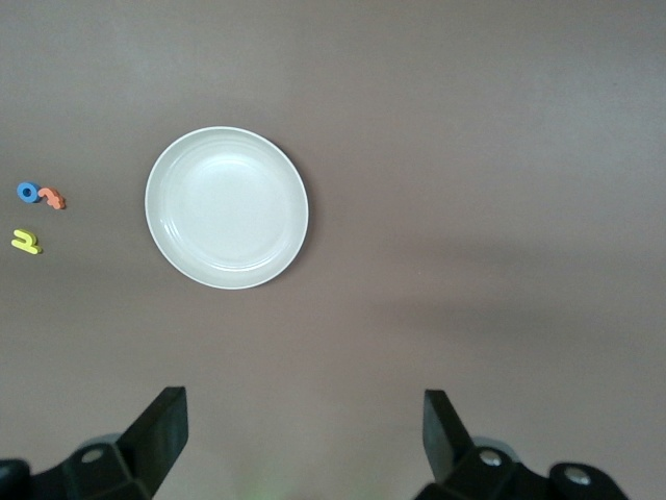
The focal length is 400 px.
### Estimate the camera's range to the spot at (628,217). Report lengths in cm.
Roughly 50.3 centimeters

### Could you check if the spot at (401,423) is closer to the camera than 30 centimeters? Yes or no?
No

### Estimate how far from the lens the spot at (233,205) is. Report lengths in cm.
Roughly 50.5 centimeters

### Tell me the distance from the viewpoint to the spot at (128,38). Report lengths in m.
Roughly 0.461 meters

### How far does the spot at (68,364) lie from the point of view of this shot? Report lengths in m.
Roughly 0.576 meters

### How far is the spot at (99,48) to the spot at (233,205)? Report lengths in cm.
Roughly 23.6 centimeters

